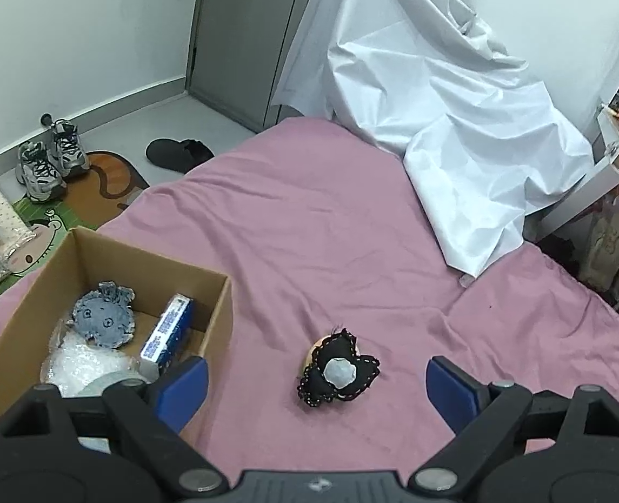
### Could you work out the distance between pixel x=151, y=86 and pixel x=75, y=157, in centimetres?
49.7 centimetres

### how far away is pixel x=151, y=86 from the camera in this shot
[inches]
53.1 inches

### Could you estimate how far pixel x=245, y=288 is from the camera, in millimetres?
390 millimetres

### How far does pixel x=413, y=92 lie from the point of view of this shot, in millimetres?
677 millimetres

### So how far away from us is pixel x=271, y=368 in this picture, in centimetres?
34.5 centimetres

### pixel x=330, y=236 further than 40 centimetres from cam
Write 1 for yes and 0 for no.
1

